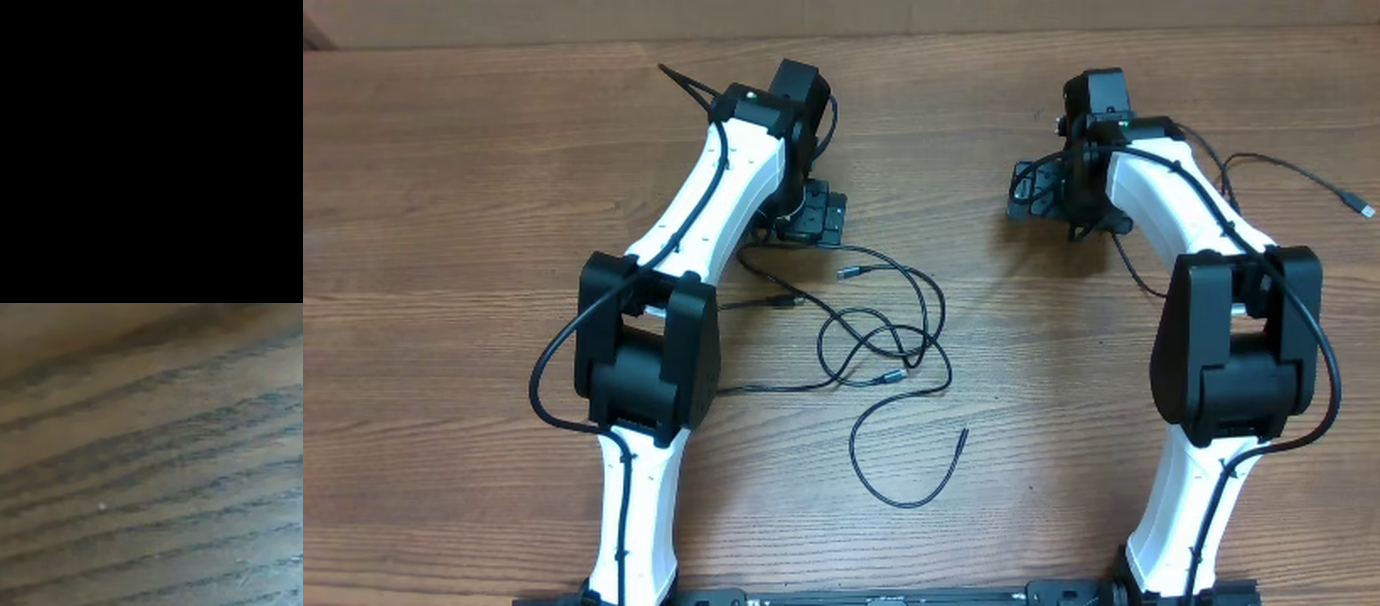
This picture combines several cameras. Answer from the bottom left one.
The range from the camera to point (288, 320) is 117 mm.
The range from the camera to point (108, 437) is 131 mm.
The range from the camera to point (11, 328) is 127 mm.
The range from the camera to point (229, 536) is 134 mm.
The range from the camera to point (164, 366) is 124 mm.
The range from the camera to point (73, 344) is 125 mm.
